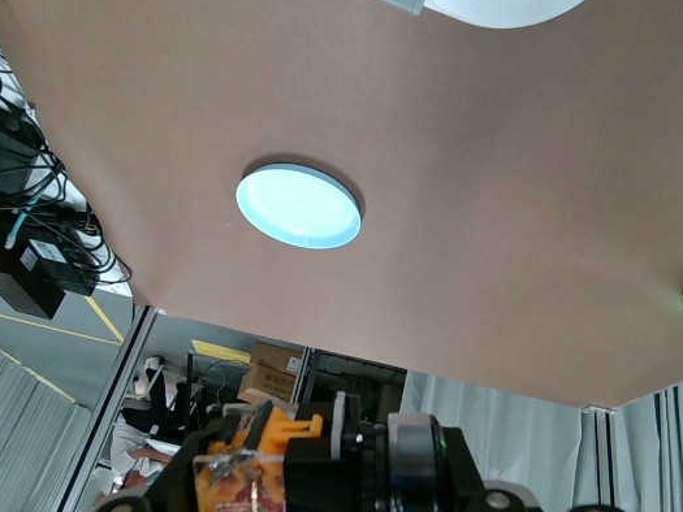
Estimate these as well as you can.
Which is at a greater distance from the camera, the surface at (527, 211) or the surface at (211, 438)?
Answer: Between the surface at (527, 211) and the surface at (211, 438), the more distant from the lens is the surface at (527, 211).
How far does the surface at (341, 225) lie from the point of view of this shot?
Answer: Along the camera's viewing axis, the surface at (341, 225) is 0.777 m out.
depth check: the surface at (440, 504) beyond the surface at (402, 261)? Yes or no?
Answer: No.
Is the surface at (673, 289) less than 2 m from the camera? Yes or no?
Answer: Yes.
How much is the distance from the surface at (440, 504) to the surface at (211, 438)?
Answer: The distance separating the surface at (440, 504) and the surface at (211, 438) is roughly 0.069 m.
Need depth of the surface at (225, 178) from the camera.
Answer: The camera sees the surface at (225, 178) at a depth of 0.751 m.
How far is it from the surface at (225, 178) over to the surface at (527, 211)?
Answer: The distance of the surface at (225, 178) from the surface at (527, 211) is about 0.431 m.
